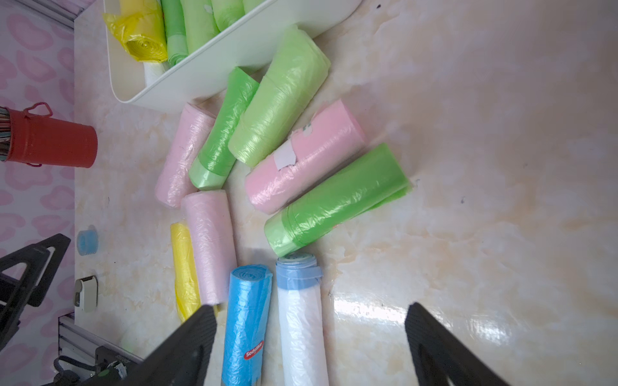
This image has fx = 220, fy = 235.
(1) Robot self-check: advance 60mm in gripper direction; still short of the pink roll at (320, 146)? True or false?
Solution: true
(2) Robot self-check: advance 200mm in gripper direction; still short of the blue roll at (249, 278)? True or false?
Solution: false
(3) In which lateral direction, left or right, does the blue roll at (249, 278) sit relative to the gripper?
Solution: left
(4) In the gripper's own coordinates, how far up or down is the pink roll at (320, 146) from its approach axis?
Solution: 35mm up
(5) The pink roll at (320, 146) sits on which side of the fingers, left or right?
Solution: right
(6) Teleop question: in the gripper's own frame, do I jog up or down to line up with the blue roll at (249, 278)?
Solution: down
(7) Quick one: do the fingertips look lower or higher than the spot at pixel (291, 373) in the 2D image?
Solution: higher
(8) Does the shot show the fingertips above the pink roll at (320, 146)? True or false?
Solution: false
